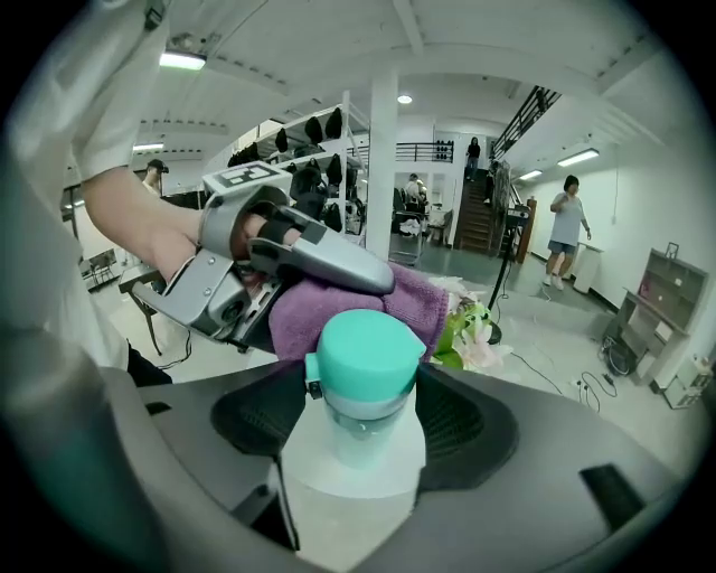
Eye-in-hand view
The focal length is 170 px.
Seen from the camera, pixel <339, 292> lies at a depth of 0.11 meters.
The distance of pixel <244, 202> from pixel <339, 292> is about 0.09 meters.
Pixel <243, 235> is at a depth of 0.11 meters.
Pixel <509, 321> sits 1.45 meters from the camera.
